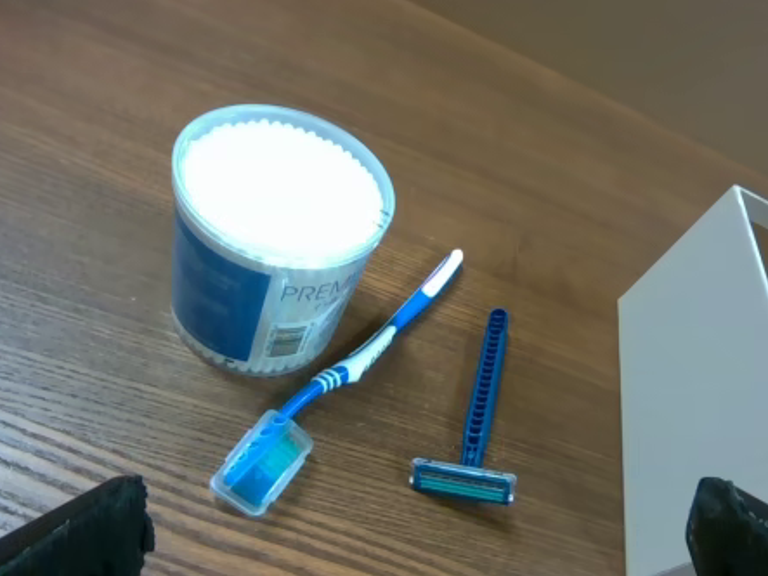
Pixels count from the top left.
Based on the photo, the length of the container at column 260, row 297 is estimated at 10.8 cm.
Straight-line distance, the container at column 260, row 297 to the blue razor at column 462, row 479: 11.2 cm.
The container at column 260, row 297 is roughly 7.2 cm across.
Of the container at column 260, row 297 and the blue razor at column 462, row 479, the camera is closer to the container.
